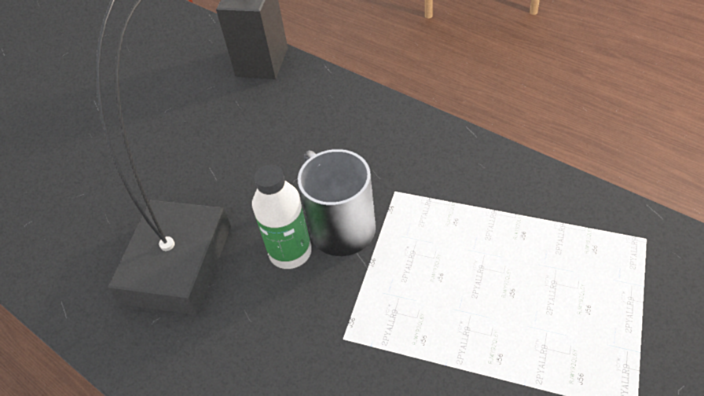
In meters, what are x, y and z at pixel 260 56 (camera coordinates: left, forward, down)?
(0.132, 0.948, -0.204)

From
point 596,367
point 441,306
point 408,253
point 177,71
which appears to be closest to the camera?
point 596,367

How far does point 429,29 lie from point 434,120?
1576mm

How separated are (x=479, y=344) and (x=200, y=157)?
0.448 metres

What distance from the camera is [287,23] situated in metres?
2.475

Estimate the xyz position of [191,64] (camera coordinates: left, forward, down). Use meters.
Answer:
(0.250, 1.019, -0.207)

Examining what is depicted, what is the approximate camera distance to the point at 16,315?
29.90 inches

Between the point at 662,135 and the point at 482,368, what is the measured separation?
1565mm

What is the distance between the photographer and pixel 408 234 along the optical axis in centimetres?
78.1

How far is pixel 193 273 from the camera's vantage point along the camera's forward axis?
0.724 meters

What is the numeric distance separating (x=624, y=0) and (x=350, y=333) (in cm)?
213.6

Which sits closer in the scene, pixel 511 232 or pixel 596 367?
pixel 596 367

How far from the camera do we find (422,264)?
2.472 ft

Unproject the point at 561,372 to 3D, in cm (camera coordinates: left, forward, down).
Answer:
(-21.0, 65.9, 17.6)

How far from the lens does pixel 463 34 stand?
2346 millimetres

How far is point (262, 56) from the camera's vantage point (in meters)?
0.948

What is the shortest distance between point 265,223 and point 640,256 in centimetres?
41.9

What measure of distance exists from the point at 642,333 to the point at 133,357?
539mm

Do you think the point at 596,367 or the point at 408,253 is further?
the point at 408,253

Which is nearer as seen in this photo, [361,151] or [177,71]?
[361,151]

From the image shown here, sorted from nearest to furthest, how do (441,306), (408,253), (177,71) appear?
(441,306), (408,253), (177,71)

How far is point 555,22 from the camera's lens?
2343 millimetres

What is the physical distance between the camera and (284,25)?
247.0 centimetres
